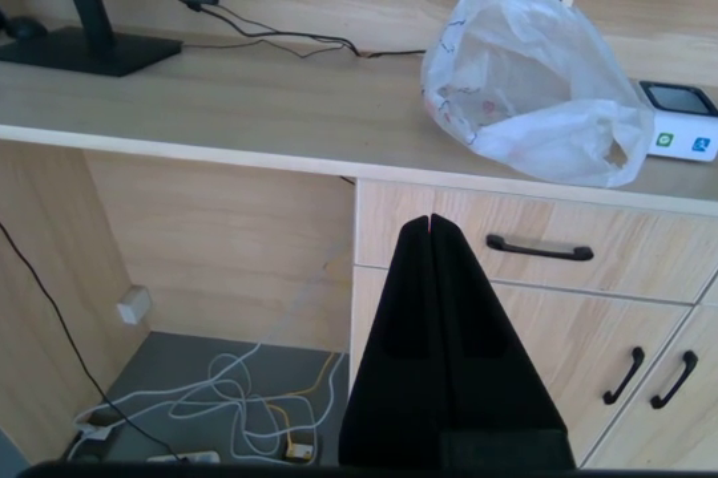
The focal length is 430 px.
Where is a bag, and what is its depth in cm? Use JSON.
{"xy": [532, 86], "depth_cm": 66.7}
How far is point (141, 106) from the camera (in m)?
0.553
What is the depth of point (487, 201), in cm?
52.9
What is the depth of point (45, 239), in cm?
100.9
